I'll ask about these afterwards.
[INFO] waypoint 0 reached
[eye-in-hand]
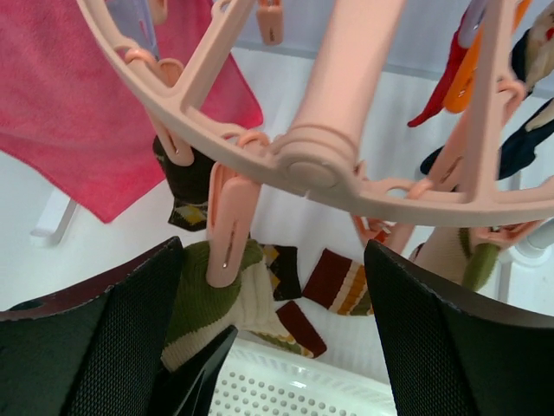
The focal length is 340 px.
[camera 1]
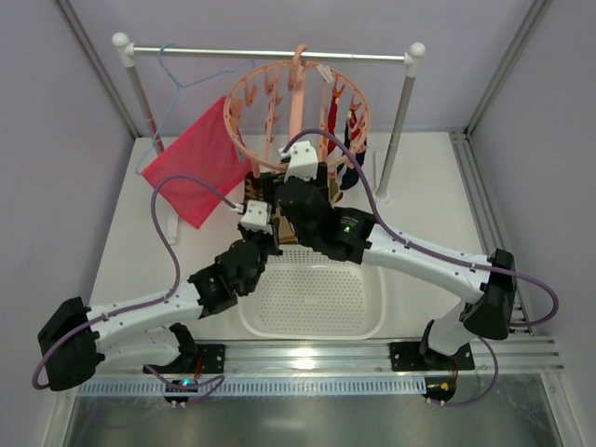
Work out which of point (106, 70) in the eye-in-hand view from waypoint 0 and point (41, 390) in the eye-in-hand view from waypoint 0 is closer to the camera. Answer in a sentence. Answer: Of point (106, 70) in the eye-in-hand view from waypoint 0 and point (41, 390) in the eye-in-hand view from waypoint 0, the camera is closer to point (41, 390) in the eye-in-hand view from waypoint 0.
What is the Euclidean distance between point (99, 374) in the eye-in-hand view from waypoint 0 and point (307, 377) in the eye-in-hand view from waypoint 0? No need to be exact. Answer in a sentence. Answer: A string stretched from point (99, 374) in the eye-in-hand view from waypoint 0 to point (307, 377) in the eye-in-hand view from waypoint 0 would measure 33 centimetres.
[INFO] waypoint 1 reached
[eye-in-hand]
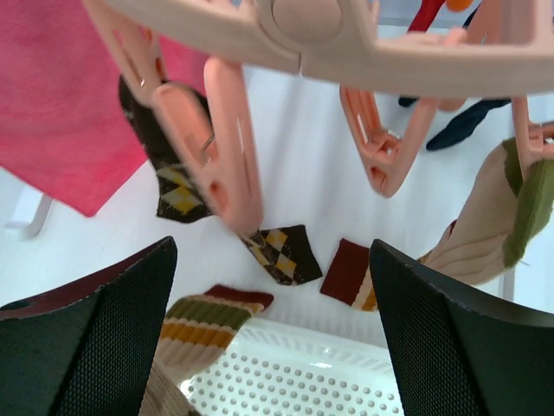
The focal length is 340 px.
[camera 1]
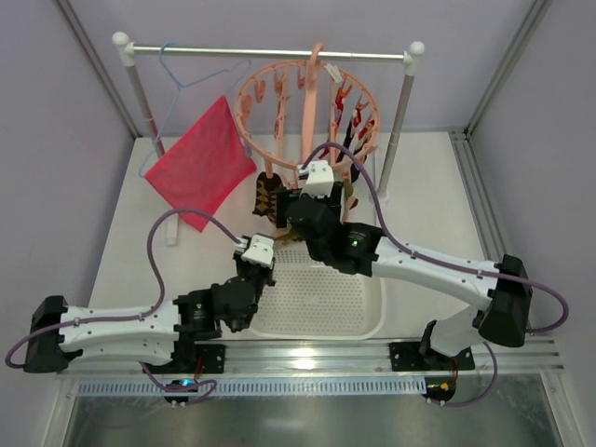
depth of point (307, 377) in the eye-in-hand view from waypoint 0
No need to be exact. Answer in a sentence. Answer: The estimated depth of point (307, 377) in the eye-in-hand view from waypoint 0 from the camera is 37 centimetres.
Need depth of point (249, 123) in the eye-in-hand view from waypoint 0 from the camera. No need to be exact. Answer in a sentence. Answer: As far as I can tell, point (249, 123) in the eye-in-hand view from waypoint 0 is 53 centimetres from the camera.
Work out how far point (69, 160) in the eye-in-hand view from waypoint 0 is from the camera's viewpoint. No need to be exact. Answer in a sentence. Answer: Measured from the camera, point (69, 160) in the eye-in-hand view from waypoint 0 is 40 centimetres away.
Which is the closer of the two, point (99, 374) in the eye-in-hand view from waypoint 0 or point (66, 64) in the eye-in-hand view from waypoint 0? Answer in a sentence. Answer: Of point (99, 374) in the eye-in-hand view from waypoint 0 and point (66, 64) in the eye-in-hand view from waypoint 0, the shallower in depth is point (99, 374) in the eye-in-hand view from waypoint 0.
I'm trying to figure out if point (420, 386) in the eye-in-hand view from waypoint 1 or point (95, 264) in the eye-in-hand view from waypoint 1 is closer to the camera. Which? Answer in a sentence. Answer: Out of point (420, 386) in the eye-in-hand view from waypoint 1 and point (95, 264) in the eye-in-hand view from waypoint 1, closest to the camera is point (420, 386) in the eye-in-hand view from waypoint 1.
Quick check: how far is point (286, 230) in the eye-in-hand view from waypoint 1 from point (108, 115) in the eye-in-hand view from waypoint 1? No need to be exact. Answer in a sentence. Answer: The straight-line distance between point (286, 230) in the eye-in-hand view from waypoint 1 and point (108, 115) in the eye-in-hand view from waypoint 1 is 26 centimetres.
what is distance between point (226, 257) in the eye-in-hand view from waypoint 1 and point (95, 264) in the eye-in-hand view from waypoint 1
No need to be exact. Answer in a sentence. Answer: A straight line from point (226, 257) in the eye-in-hand view from waypoint 1 to point (95, 264) in the eye-in-hand view from waypoint 1 would be 17 centimetres long.
